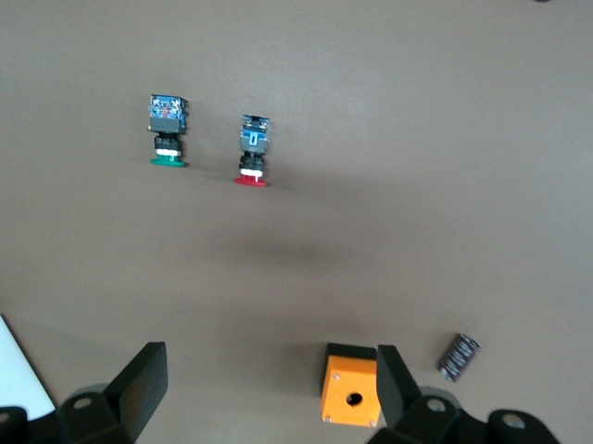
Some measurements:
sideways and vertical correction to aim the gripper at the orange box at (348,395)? 78 mm to the right, 197 mm down.
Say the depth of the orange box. 463 mm.
